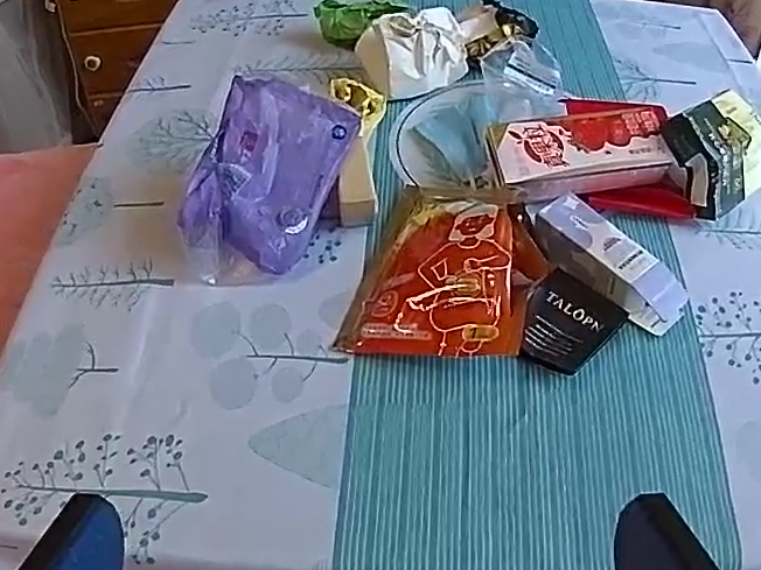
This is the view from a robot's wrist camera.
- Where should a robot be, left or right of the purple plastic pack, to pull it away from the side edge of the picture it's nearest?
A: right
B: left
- A: right
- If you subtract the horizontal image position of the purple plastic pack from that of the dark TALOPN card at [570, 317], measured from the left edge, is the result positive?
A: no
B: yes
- B: yes
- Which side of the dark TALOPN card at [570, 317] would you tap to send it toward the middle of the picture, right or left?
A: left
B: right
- B: right
